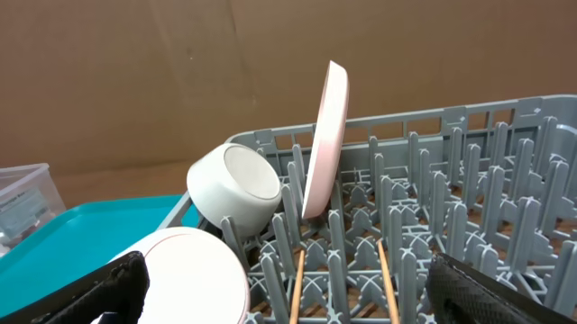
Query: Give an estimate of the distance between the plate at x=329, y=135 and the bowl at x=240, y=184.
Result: 11.3 centimeters
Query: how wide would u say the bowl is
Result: 10.7 centimeters
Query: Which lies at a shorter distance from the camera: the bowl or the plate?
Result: the plate
